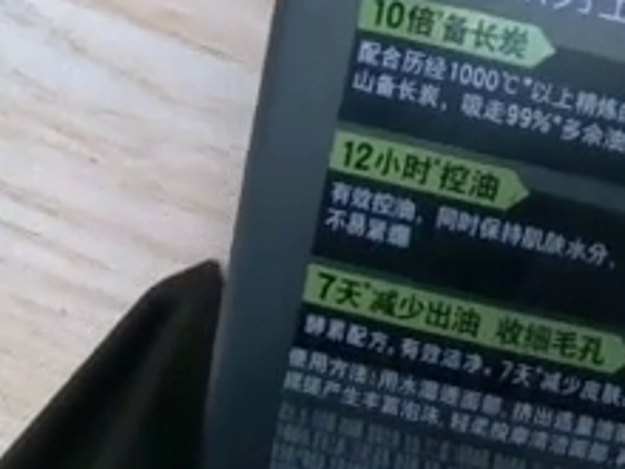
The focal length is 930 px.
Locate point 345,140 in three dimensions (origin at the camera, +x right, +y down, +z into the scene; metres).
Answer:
(0.003, -0.009, 0.090)

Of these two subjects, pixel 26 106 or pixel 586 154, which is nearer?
pixel 586 154

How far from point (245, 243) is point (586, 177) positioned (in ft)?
0.110

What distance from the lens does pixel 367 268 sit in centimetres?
9.0

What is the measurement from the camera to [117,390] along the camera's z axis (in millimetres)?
102

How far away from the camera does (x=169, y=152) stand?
140 mm

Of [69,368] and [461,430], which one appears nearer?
[461,430]

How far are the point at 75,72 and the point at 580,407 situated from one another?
3.54 inches

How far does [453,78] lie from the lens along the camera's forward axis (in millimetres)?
87

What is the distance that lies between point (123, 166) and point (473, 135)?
0.069m

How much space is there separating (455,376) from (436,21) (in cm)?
3.3

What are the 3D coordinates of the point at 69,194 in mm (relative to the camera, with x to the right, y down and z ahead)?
(-34, -5, 144)

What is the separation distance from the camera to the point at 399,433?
9.0 centimetres

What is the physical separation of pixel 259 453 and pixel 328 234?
23 millimetres

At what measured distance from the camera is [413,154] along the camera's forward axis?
0.288 feet

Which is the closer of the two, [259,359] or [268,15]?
[259,359]

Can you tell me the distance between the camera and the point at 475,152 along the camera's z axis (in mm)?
86

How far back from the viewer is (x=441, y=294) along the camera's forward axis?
0.288 feet

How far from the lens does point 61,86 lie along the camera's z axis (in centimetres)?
14.2

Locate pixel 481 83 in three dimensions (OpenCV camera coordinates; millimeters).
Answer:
(16, -14, 86)
